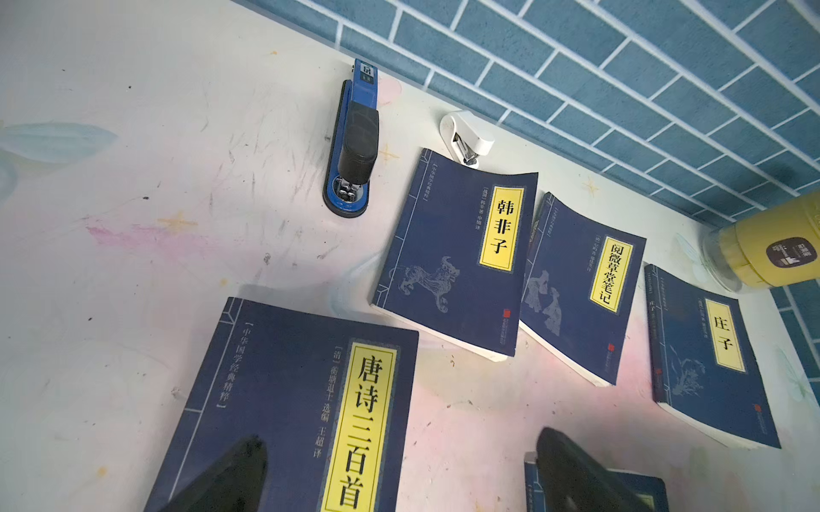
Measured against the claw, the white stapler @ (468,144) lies right.
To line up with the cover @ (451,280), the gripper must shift right.
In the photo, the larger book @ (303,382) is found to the left of the gripper.
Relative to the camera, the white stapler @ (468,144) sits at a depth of 12.4in.
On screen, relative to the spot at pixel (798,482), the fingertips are higher.
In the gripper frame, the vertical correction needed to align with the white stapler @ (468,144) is 2.5in up.
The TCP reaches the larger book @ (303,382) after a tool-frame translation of 2.4in left, 2.0in down and 2.8in forward.
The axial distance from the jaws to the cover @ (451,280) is 6.8in.
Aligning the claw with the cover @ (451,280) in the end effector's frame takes 1.8in right and 1.5in down.
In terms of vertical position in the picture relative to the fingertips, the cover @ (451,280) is further up.
